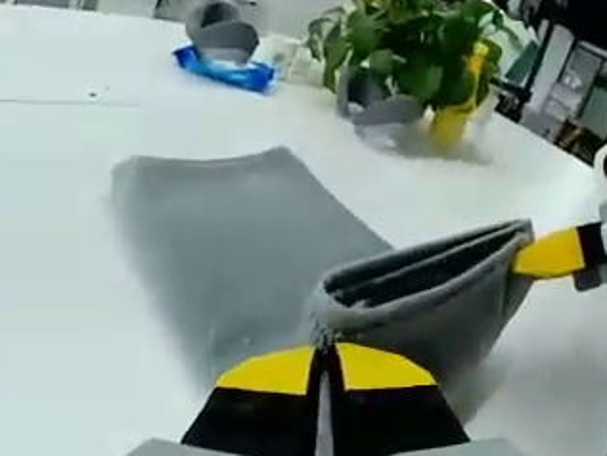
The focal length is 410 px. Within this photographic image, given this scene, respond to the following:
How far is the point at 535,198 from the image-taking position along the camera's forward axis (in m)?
0.656

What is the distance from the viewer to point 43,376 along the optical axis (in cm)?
15.5

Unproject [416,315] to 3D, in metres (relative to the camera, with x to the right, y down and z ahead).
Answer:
(0.043, 0.035, 0.150)

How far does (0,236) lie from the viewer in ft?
0.680

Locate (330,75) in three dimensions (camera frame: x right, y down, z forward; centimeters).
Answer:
(4.6, -27.1, 68.9)

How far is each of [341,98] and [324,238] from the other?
43.3 cm

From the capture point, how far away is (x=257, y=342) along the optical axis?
217mm

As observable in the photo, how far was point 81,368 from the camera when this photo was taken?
16.9cm

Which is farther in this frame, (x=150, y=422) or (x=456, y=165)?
(x=456, y=165)

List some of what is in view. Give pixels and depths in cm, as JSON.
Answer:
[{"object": "grey towel", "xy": [232, 244], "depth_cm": 27.5}]

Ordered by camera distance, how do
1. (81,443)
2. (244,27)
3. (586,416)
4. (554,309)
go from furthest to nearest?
(244,27) > (554,309) > (586,416) > (81,443)

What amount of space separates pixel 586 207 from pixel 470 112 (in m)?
0.368

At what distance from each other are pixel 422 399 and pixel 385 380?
0.012m

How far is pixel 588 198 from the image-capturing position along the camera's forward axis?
0.838 m

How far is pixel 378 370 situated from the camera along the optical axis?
9.4 centimetres

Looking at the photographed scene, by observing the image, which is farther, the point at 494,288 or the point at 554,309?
the point at 554,309

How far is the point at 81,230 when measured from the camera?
0.245 meters

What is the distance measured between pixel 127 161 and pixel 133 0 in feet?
8.298
